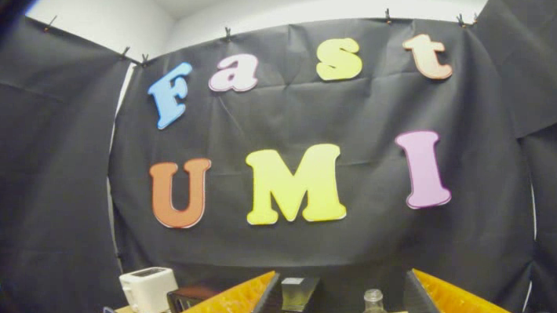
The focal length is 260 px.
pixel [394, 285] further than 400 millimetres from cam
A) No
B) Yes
B
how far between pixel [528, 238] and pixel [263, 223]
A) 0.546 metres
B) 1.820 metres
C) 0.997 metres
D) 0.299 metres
C
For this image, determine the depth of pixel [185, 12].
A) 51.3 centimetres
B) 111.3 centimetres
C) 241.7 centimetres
C
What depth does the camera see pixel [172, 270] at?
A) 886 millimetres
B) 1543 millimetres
A
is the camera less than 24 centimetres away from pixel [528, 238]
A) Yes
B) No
B
